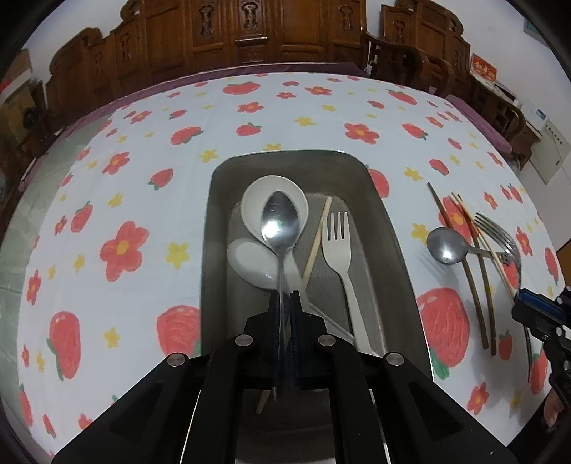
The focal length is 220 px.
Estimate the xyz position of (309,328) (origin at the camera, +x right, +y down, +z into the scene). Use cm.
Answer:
(1.0, 3.6, 8.7)

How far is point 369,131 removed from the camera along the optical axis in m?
0.285

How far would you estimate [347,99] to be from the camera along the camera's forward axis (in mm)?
347

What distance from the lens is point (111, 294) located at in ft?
0.523

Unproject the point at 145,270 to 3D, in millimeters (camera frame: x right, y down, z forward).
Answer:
(-130, 26, 173)

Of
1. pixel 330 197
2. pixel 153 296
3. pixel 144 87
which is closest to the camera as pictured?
pixel 153 296

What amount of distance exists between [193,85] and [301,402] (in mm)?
631

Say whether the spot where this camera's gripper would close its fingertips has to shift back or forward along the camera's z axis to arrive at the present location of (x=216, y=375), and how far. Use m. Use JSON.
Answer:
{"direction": "back", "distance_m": 0.071}

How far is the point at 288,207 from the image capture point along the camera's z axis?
174 millimetres

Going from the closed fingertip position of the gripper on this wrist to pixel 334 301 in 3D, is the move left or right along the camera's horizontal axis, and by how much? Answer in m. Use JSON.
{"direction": "right", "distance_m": 0.038}

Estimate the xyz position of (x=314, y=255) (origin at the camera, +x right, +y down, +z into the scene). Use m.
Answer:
(0.024, 0.010, 0.179)

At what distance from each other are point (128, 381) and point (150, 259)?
117mm

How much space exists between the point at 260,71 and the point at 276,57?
21.0cm

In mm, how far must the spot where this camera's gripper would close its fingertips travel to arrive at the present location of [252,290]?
43

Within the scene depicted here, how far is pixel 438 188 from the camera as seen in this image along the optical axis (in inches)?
9.09

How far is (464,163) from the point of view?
270mm

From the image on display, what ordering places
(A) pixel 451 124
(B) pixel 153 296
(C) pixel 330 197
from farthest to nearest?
(A) pixel 451 124 → (C) pixel 330 197 → (B) pixel 153 296

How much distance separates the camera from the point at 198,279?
17.1 cm

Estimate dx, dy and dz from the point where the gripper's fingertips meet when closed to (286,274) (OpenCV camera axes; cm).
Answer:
(0.1, -1.2, 2.7)

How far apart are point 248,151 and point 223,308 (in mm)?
190

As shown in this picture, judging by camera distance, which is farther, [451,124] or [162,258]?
[451,124]

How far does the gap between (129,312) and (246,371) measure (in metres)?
0.152

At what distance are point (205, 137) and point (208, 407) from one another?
1.025 ft

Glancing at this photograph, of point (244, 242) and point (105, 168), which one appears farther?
point (105, 168)

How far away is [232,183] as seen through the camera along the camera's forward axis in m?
0.178

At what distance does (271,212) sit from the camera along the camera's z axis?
172 mm

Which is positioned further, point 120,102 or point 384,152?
point 120,102
